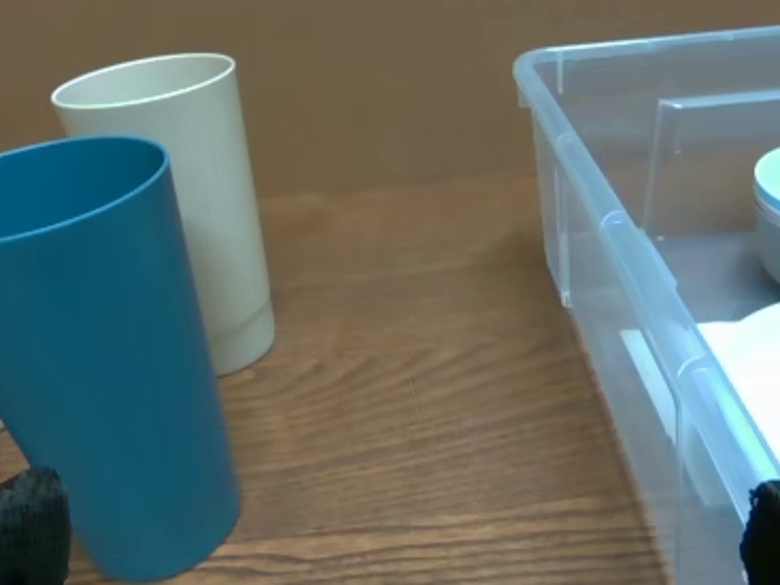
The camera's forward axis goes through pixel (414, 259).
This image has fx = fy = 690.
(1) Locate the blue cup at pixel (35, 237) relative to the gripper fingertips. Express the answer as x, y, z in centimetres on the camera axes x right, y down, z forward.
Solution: -10.9, -4.0, 10.4
